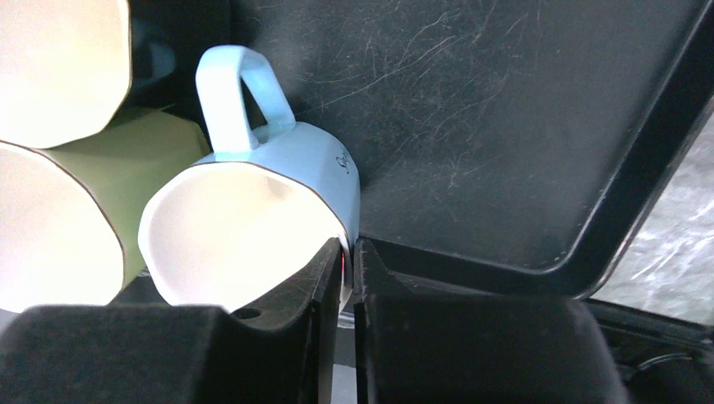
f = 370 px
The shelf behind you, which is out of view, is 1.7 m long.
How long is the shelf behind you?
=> The shelf behind me is 1.7 m long.
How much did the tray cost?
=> I can't tell what the tray cost from the photo.
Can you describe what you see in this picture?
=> A light blue cup lies on its side in a scratched black tray next to other cups, with my dark gripper fingers at its rim.
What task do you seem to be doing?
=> I seem to be picking up a cup from a tray or placing it there.
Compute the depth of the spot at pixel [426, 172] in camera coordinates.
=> 24.0 cm
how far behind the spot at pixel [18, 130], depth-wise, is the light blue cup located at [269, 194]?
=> 6.9 cm
